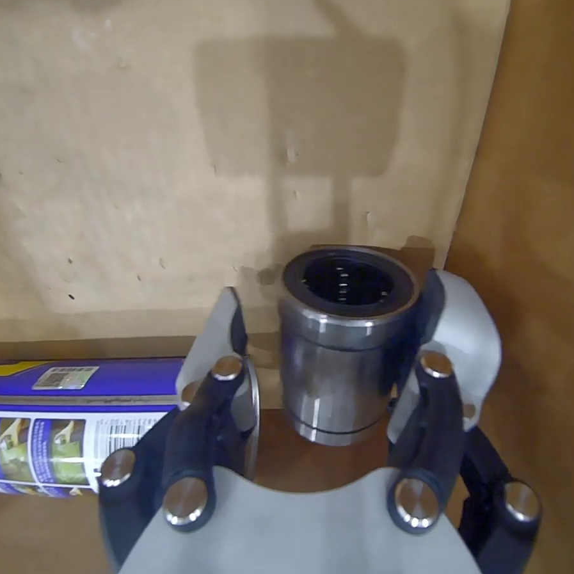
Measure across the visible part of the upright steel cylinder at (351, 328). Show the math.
Actual span ≈ 8.0 cm
Edges: (346, 445), (355, 246)
Span in the image = √((355 - 346)² + (445 - 246)²) = 199 px
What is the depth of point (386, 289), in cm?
11.1
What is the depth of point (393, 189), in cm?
11.9
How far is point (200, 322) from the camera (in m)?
0.15
